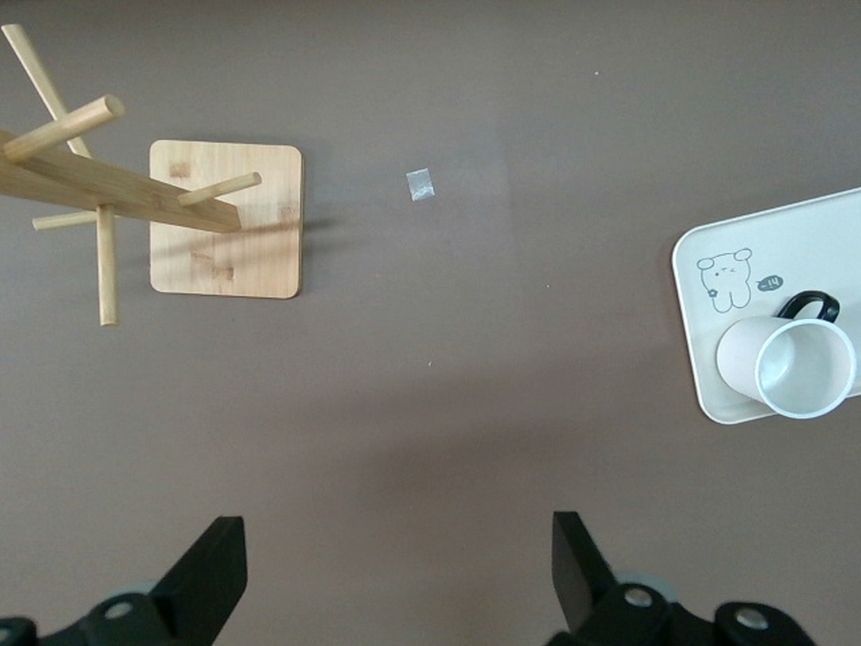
Forward gap along the gripper's axis between gripper tips and the small pale scrap seen at x=420, y=178? Tell me briefly.
Answer: Still 40.4 centimeters.
In the wrist cam view, is the small pale scrap seen at x=420, y=178 up or down from where the gripper points, and by how much? Tell me briefly.
Answer: Just 18.6 centimeters up.
